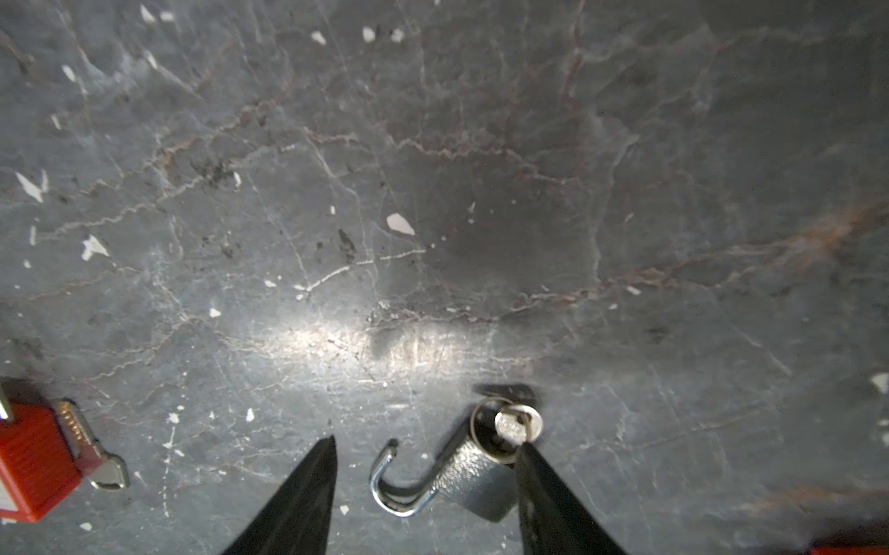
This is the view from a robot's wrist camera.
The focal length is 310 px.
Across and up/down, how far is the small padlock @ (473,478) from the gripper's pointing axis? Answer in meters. 0.020 right and 0.034 down
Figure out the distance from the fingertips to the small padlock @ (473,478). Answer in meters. 0.042
